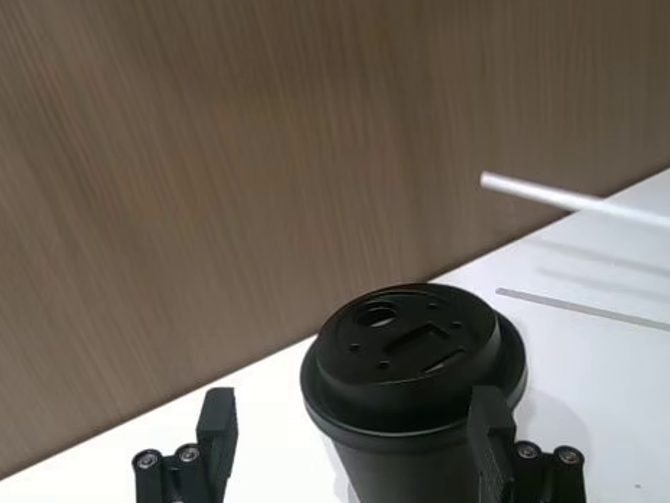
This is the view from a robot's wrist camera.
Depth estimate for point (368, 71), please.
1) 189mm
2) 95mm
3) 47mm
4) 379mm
4

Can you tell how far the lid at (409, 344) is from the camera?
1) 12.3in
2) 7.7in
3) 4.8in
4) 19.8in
2

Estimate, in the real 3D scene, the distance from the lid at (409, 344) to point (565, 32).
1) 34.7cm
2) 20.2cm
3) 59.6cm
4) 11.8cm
1

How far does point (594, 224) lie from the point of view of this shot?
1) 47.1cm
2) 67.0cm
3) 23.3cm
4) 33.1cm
1

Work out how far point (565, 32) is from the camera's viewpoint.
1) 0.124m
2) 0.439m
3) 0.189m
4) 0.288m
2

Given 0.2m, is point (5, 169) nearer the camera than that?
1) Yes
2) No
2

